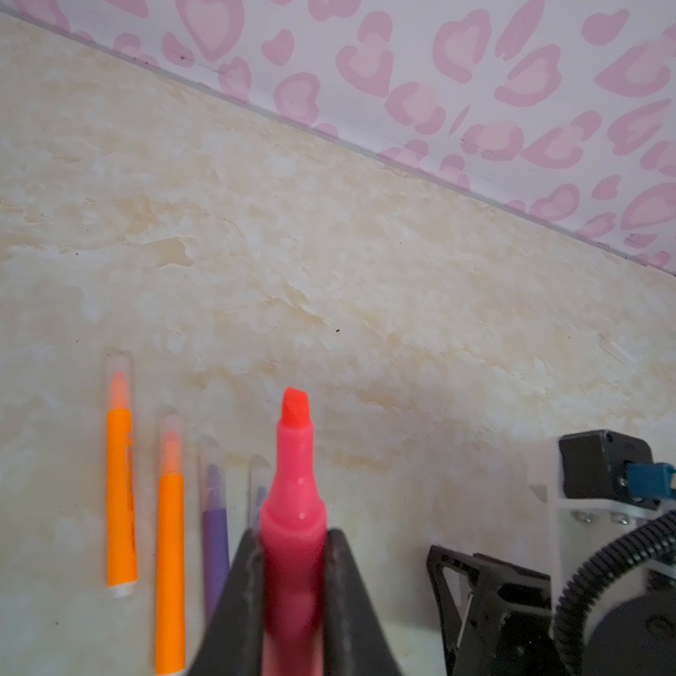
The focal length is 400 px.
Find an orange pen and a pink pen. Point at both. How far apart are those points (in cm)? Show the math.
Orange pen: pixel (121, 470), depth ≈ 23.9 cm
Pink pen: pixel (295, 507), depth ≈ 8.0 cm
Difference in the image plane ≈ 11.3 cm
Depth difference = 23.9 - 8.0 = 15.9 cm
Total distance = √(difference in the image plane² + depth difference²) = √(11.3² + 15.9²) = 19.5 cm
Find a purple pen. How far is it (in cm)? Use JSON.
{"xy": [212, 475], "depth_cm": 26.3}
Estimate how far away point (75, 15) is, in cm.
44.8
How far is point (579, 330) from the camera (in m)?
0.456
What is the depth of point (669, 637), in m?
0.112
